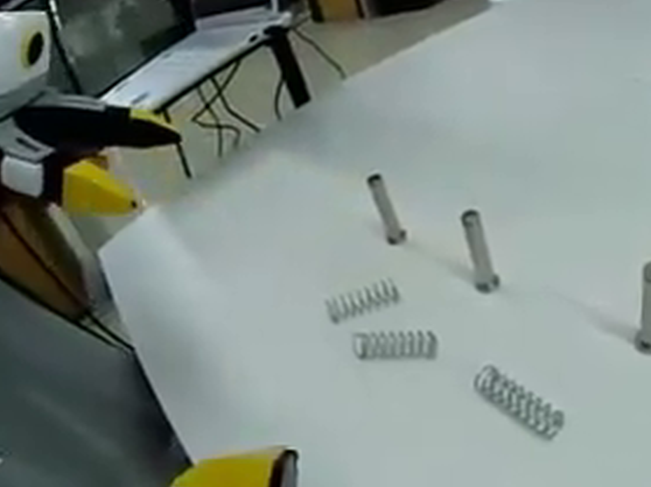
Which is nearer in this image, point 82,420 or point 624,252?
point 624,252

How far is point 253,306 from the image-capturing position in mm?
396

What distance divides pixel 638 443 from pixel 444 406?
106mm

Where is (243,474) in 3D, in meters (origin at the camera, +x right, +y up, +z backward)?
(-0.020, -0.049, -0.098)

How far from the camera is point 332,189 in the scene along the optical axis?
0.498 m

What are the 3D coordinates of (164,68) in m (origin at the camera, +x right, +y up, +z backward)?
(-0.267, 0.263, -0.716)

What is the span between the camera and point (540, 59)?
595 millimetres

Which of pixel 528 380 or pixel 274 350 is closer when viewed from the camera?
pixel 528 380

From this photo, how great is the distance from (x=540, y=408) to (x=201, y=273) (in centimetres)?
34.1

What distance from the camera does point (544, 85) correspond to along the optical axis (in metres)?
0.522

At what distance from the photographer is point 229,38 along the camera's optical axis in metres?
0.664

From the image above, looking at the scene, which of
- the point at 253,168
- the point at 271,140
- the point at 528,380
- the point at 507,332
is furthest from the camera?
the point at 271,140

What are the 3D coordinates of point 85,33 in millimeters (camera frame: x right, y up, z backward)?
(-3219, 2504, -5317)

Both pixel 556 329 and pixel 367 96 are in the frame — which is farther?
pixel 367 96

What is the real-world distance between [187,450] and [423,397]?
0.540 feet

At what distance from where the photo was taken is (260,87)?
3907 mm

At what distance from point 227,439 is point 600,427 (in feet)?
0.730

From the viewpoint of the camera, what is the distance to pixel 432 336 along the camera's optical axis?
29.0cm

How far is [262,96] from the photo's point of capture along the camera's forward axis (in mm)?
3613

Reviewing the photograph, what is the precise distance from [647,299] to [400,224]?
208 millimetres

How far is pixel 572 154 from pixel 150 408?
419mm

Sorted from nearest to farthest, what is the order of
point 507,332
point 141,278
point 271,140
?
point 507,332 → point 141,278 → point 271,140

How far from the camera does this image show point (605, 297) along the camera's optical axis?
0.260 metres
